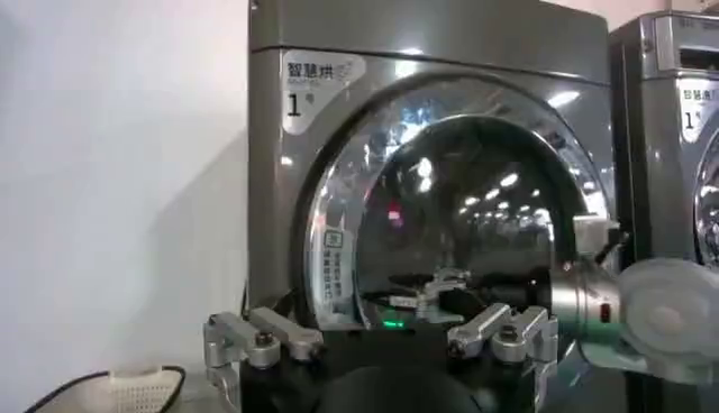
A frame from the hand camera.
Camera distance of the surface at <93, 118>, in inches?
The depth is 41.7 inches.

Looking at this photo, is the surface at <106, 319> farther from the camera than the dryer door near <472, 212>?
yep

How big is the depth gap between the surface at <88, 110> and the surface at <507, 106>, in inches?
17.9 inches farther.

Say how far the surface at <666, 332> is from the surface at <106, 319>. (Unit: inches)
It comes to 47.8 inches.

